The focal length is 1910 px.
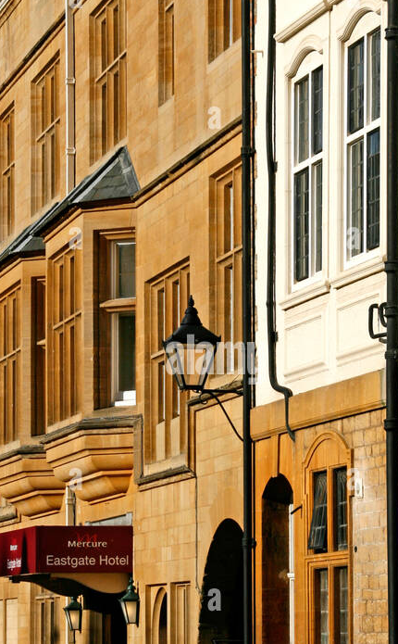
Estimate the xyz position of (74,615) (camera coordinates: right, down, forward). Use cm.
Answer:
(-185, 435, 2823)

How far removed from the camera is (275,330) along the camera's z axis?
66.9 feet

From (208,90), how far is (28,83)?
416 inches

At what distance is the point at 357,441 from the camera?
17.9 meters

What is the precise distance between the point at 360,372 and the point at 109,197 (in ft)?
28.0

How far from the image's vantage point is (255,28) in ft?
69.2

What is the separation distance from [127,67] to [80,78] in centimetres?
266

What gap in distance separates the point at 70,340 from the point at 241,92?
727 centimetres

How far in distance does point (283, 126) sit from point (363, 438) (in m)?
4.13

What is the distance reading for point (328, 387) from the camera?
18526 mm

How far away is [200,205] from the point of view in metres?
22.7

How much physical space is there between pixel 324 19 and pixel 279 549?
554 centimetres

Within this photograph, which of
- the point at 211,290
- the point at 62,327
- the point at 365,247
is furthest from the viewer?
the point at 62,327

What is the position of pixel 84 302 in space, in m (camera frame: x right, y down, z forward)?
(-1.56, -0.26, 26.21)

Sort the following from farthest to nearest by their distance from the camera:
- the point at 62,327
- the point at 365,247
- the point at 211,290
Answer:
1. the point at 62,327
2. the point at 211,290
3. the point at 365,247

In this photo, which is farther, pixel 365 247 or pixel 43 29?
pixel 43 29

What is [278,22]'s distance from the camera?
2060 cm

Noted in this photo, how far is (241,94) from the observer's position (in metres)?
21.6

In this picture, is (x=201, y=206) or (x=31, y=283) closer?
(x=201, y=206)

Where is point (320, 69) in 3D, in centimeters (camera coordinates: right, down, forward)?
(124, -256, 1962)

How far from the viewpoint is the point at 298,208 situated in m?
20.1

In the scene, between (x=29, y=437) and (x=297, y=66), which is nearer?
(x=297, y=66)

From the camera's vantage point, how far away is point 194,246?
2279cm
